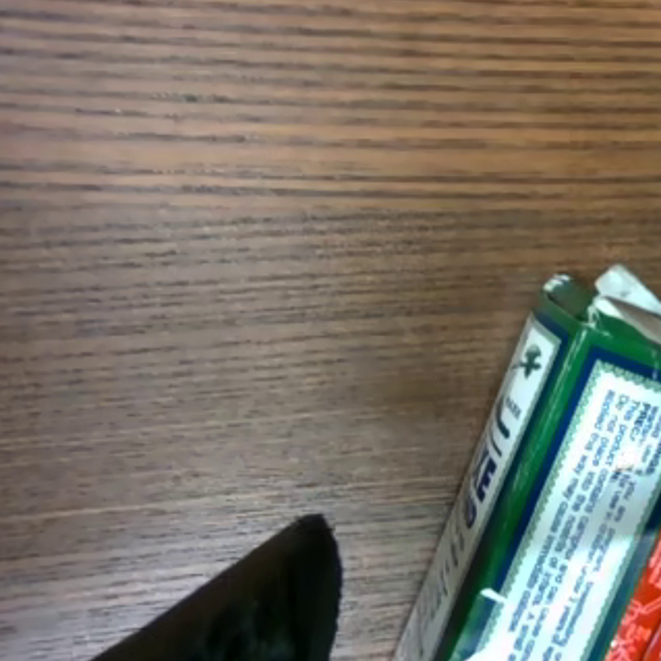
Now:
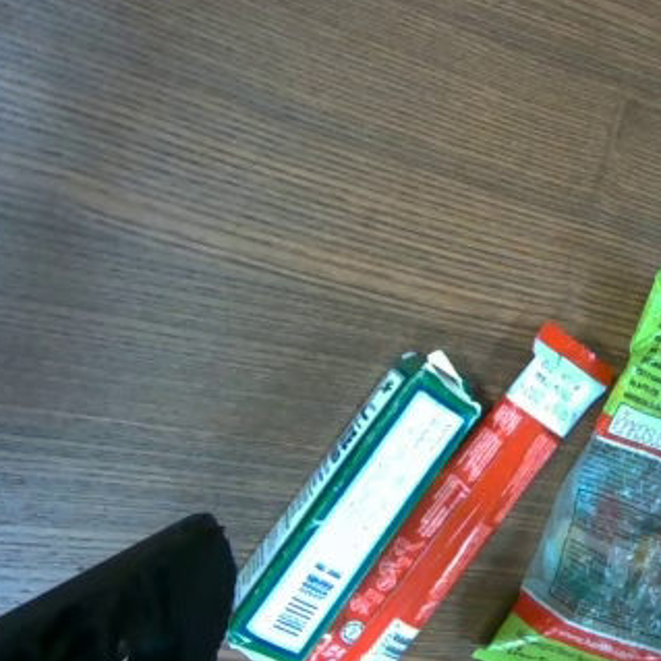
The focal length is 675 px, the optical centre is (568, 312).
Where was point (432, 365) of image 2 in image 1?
[608, 301]
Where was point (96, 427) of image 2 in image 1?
[83, 526]
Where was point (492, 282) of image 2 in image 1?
out of view
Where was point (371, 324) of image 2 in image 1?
[474, 241]
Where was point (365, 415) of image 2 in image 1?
[503, 425]
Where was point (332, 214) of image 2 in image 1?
[340, 48]
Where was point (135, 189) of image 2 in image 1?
out of view
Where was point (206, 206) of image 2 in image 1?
[107, 97]
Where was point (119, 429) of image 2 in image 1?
[119, 521]
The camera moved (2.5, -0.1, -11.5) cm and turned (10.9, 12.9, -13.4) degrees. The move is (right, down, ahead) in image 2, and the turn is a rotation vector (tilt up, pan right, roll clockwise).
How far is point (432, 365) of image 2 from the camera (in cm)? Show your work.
In image 1: (608, 301)
Lens distortion: small
Without the rotation = (608, 301) rotated by (-10.9, -12.9, 13.4) degrees = (441, 422)
Disparity in y = 422 − 365 = 57 px
Pixels from centre = 422 − 312 = 110 px
Depth = (focal length × move down − pixels from centre × move ahead) / disparity = (675 × (-0.1) − 110 × (-11.5)) / 57 = (-67.5 − (-1265)) / 57 = 1197.5 / 57 = 21.0 cm
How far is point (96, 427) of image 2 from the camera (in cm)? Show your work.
In image 1: (83, 526)
Lens distortion: too large to triangulate
Depth by eye ≈ 20.6 cm
